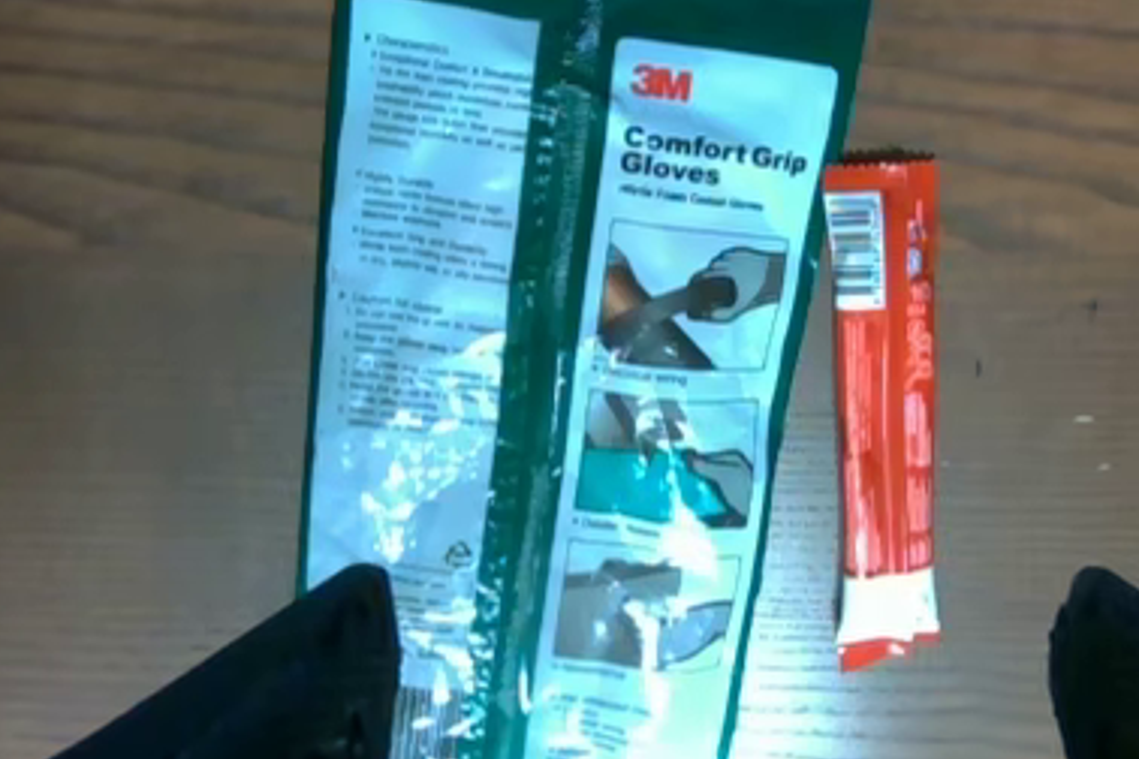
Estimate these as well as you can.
In a horizontally flipped copy of this photo, which side of the sachet at pixel (x=884, y=396) would the package be on: right or left?
right

After rotating the image 360 degrees, does the package appear to the left of the sachet at pixel (x=884, y=396)?
yes

